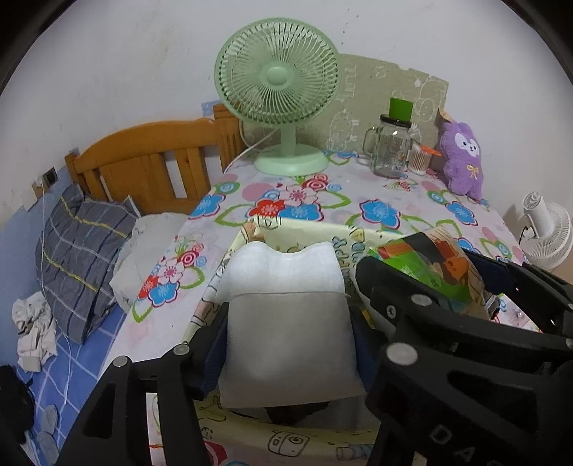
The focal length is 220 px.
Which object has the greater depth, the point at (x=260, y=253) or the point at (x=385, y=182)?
point at (x=385, y=182)
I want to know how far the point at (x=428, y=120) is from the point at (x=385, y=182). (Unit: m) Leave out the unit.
0.273
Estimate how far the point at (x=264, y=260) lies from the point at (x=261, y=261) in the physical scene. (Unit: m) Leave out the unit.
0.002
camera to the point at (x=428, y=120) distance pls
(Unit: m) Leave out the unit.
0.440
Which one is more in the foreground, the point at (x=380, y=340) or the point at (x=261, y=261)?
point at (x=380, y=340)
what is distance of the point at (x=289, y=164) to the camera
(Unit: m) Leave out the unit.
0.444
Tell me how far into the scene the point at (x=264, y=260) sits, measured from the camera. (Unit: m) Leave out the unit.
0.116
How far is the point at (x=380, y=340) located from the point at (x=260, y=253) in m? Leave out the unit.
0.074
